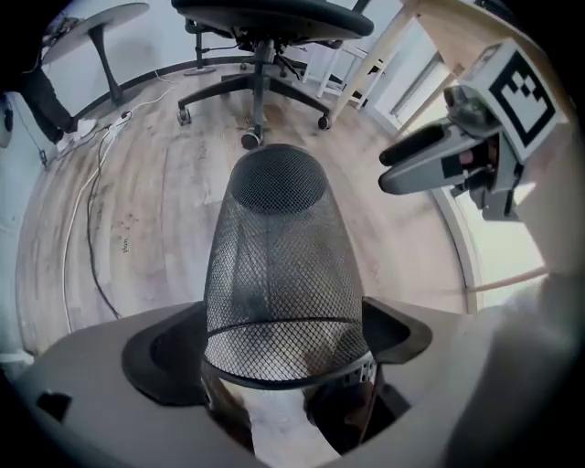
Query: How far off is the spot at pixel x=361, y=142 from the spot at pixel x=352, y=218 (millimetres)?
Result: 530
Query: I'm checking: the spot at pixel x=190, y=268 further than 110 mm from the camera?
Result: Yes.
Query: the depth at the spot at pixel x=312, y=151 (millimetres)?
Result: 479
Query: Which has the larger distance to the camera, the spot at pixel x=361, y=142 or the spot at pixel x=274, y=121?
Result: spot at pixel x=361, y=142
Query: Camera-to-spot at pixel x=375, y=132 range (millimetres)?
Result: 744
Query: Hey, which is nearer the camera, the spot at pixel x=396, y=149 or the spot at pixel x=352, y=218?
Result: spot at pixel x=396, y=149
